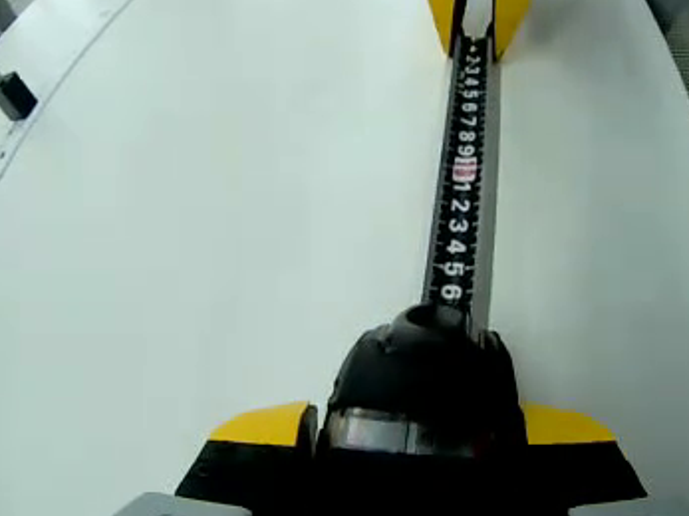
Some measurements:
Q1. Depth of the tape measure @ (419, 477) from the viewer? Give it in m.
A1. 0.077 m.

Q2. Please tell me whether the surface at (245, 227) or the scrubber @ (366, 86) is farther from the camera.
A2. No scrubber visible.

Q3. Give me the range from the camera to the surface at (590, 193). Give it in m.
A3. 0.184 m.

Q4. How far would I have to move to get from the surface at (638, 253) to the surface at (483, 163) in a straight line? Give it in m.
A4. 0.091 m.

